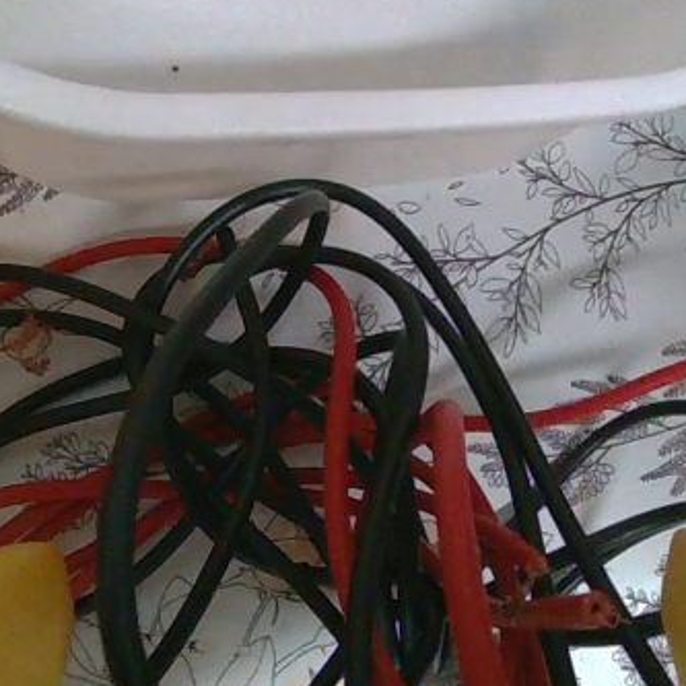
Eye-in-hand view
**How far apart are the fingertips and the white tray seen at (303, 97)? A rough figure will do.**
Estimated at 6 centimeters.

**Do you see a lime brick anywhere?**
no

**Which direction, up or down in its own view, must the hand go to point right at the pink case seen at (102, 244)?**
The camera can't see the pink case from here.

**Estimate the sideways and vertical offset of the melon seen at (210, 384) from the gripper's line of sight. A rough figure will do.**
This image doesn't seem to have a melon in it.

